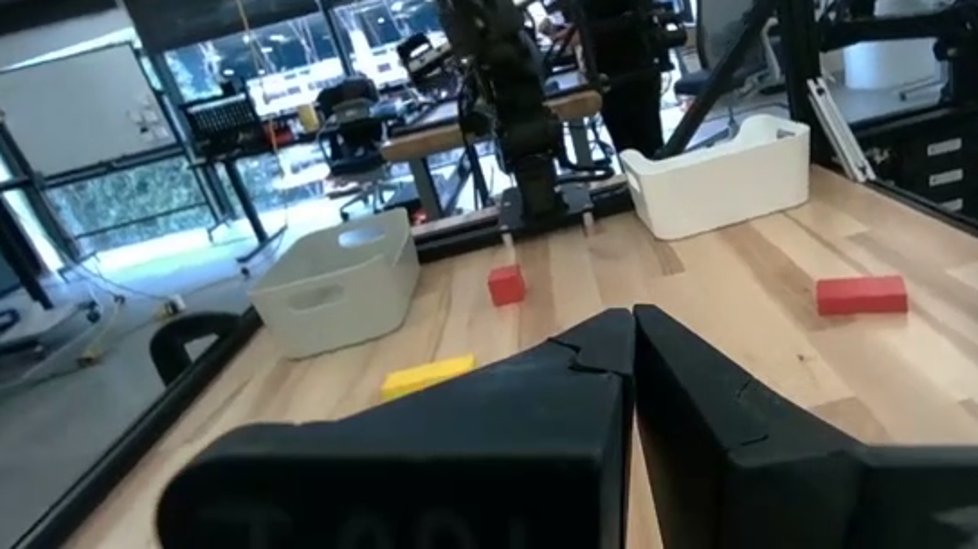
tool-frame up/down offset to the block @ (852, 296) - 13.6 cm down
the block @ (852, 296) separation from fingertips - 37.4 cm
